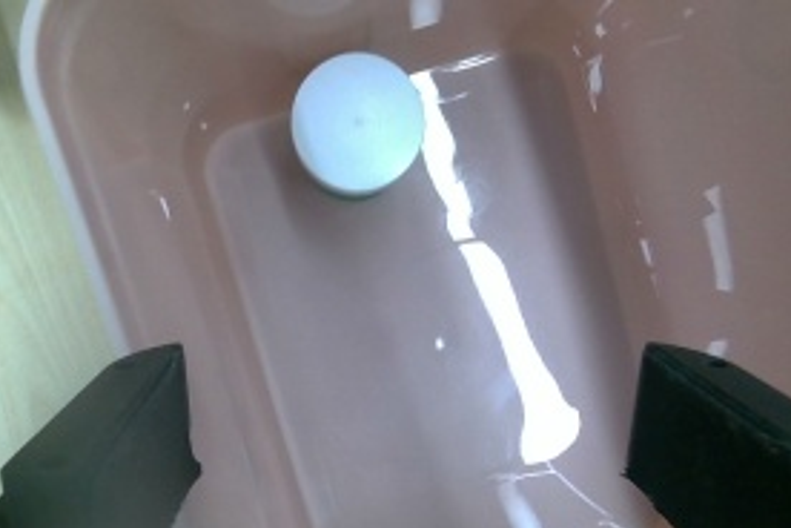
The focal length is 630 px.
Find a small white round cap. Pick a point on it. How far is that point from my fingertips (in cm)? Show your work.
Where the fingertips would meet: pixel (403, 380), depth ≈ 11.2 cm
Small white round cap: pixel (359, 121), depth ≈ 18.6 cm
Forward = object depth - fingertip depth = 18.6 - 11.2 = 7.4 cm
Right of the fingertips ≈ -0.7 cm
Down from the fingertips ≈ -7.3 cm
Total distance = √(forward² + right² + down²) = √(7.4² + (-0.7)² + (-7.3)²) = 10.4 cm
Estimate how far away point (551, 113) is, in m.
0.239
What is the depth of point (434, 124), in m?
0.239
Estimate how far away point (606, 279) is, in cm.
24.5
